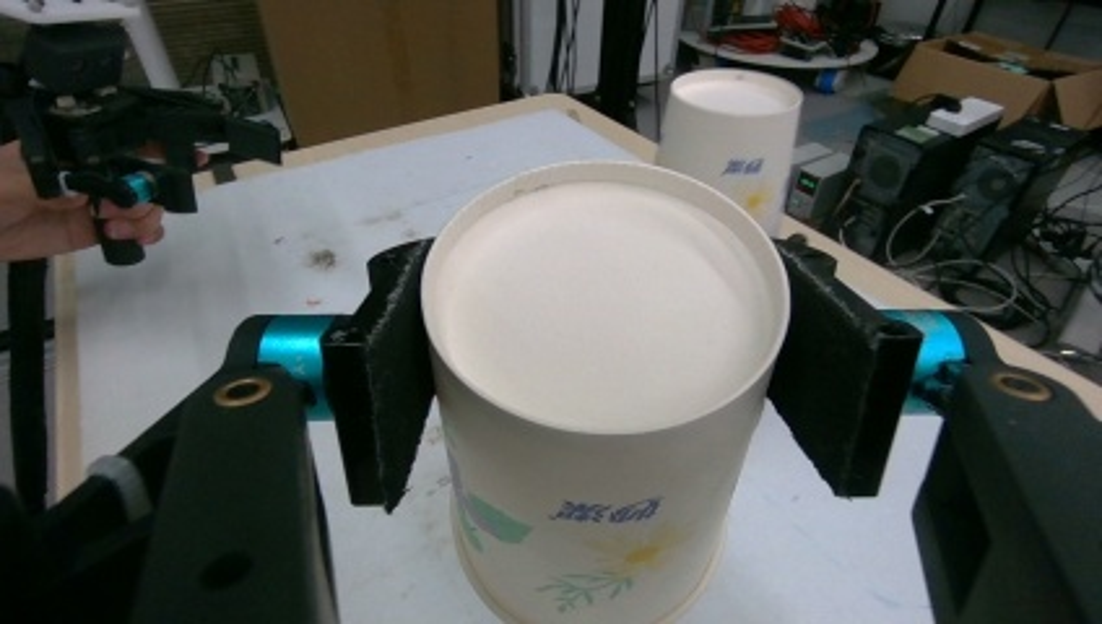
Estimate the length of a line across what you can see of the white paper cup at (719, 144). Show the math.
Actual size ≈ 5.3 cm
Edges: (663, 134), (790, 158)
Size in the image = √((790 − 663)² + (158 − 134)²) = 129 px
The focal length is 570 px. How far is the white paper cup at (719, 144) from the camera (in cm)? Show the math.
Depth = focal length × actual size ÷ size in the image = 570 × 5.3 ÷ 129 = 23.4 cm
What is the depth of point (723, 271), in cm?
8.9
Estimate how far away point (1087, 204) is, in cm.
167.8
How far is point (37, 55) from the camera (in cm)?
30.4
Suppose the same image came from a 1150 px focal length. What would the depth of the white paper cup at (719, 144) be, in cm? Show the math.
Depth = focal length × actual size ÷ size in the image = 1150 × 5.3 ÷ 129 = 47.2 cm
